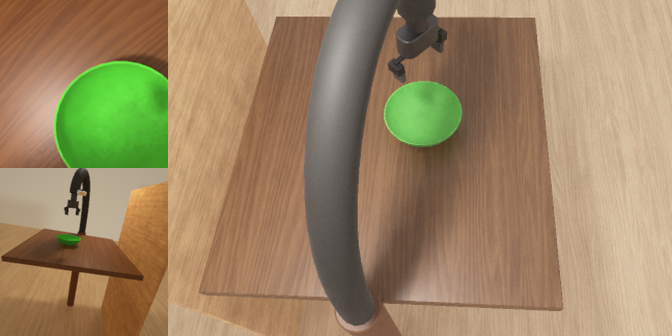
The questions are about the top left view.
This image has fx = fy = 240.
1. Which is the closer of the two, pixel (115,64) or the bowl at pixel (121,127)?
pixel (115,64)
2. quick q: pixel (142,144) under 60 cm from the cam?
yes
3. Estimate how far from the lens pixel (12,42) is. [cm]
37.3 cm
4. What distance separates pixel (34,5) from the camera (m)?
0.364 m
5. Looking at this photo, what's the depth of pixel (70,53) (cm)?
35.5 cm
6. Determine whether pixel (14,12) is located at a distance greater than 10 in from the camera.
yes
